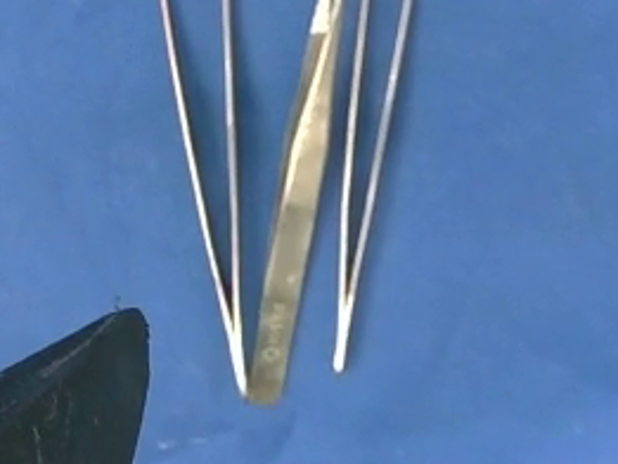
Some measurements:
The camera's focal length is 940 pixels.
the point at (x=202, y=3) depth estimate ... 23.6 centimeters
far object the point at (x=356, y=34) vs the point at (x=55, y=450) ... the point at (x=356, y=34)
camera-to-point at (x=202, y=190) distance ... 25.0 centimeters
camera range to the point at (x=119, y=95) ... 24.5 centimeters
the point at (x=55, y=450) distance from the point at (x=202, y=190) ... 14.0 centimeters
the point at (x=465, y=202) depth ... 24.5 centimeters
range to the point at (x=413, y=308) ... 25.7 centimeters
